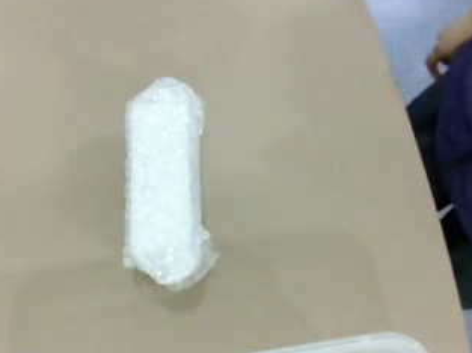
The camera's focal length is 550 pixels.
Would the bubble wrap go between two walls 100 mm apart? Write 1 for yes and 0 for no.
1
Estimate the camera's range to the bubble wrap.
Its depth is about 414 mm.
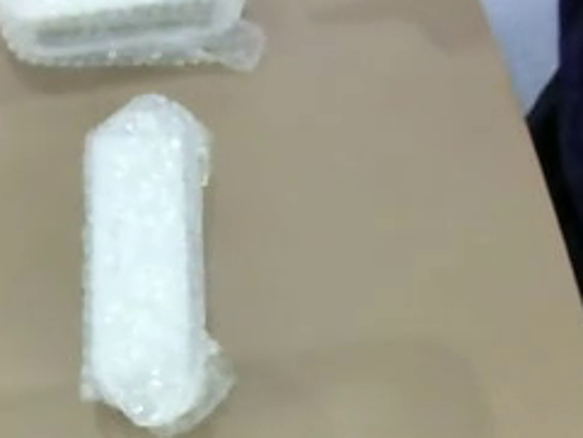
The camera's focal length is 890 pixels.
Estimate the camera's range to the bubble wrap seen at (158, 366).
Its depth is about 410 mm.
